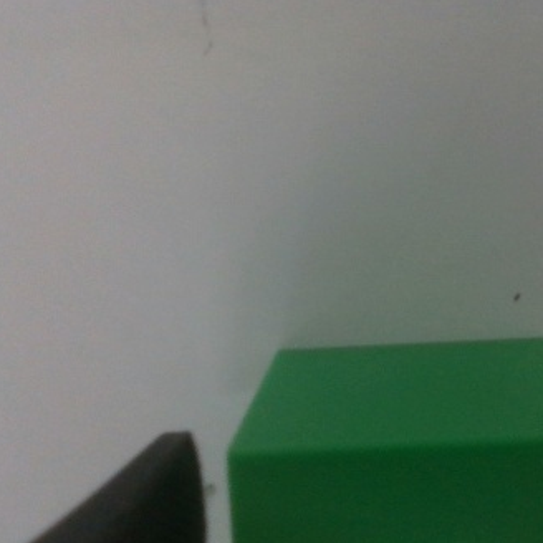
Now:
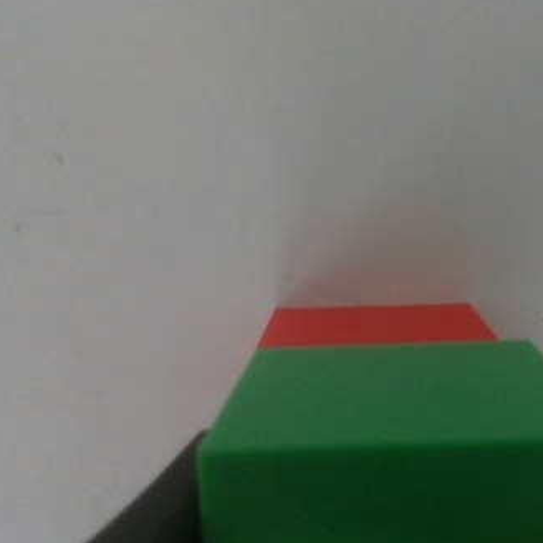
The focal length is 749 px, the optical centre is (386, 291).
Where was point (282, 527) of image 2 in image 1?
moved
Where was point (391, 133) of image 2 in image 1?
out of view
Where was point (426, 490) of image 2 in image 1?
moved
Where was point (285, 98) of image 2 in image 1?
out of view
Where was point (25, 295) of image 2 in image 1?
out of view
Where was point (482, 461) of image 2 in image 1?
moved
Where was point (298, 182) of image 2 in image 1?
out of view
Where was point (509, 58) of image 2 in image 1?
out of view
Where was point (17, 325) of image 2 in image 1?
out of view
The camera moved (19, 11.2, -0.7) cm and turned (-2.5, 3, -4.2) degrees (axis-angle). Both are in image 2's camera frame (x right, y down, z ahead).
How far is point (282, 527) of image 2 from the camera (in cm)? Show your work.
In image 1: it moved, so can't triangulate
Depth ≈ 9.2 cm
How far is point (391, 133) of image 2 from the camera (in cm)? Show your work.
In image 1: out of view, so can't triangulate
Depth ≈ 17.5 cm
